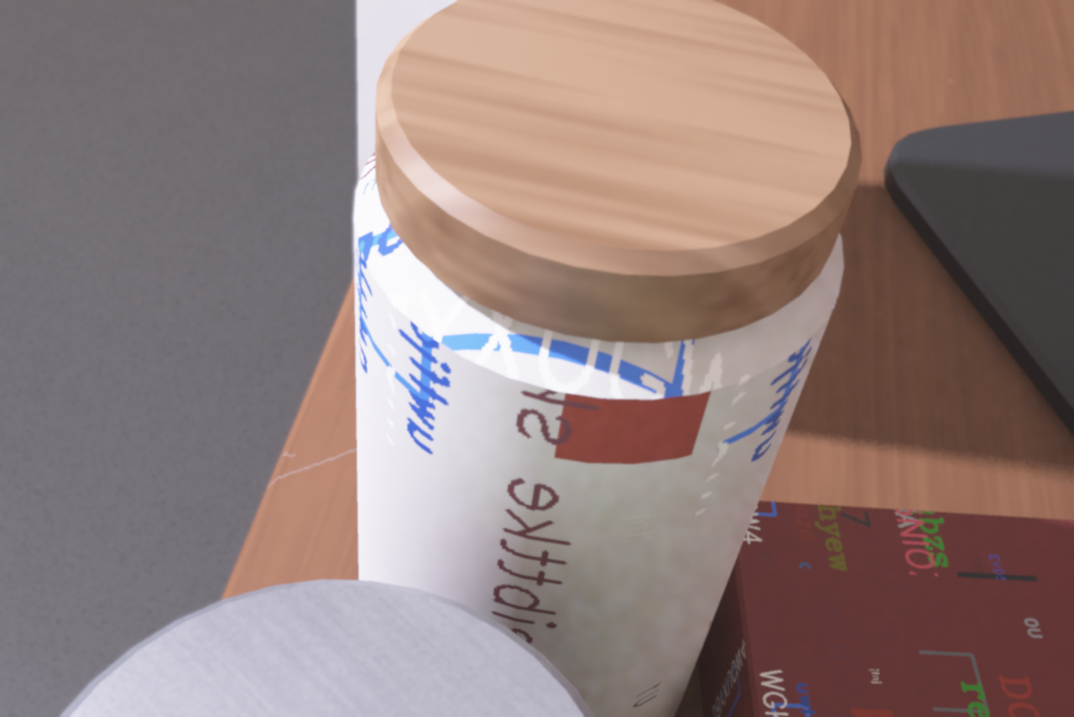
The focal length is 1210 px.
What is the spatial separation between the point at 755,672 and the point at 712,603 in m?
0.021

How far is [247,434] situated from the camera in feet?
3.519

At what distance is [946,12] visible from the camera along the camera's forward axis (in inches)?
18.41

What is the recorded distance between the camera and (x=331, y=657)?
14.8cm

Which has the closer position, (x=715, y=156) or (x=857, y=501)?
(x=715, y=156)

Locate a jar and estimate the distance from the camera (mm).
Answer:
(589, 316), 142 mm

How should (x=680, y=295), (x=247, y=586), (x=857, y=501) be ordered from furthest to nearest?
(x=857, y=501) > (x=247, y=586) > (x=680, y=295)

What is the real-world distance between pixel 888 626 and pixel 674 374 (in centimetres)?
10.6

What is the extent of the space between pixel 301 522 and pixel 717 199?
6.44 inches

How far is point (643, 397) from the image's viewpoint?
0.486 ft

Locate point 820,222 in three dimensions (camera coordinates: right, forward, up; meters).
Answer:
(0.034, 0.145, 0.016)

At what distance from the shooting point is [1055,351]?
1.075ft

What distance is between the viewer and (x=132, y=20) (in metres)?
1.494

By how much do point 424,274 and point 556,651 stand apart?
0.231ft

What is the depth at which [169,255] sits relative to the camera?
47.94 inches

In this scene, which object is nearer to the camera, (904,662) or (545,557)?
(545,557)

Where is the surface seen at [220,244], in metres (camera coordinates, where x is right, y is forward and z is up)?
(-0.323, 1.236, 0.116)

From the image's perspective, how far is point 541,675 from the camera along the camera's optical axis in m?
0.149
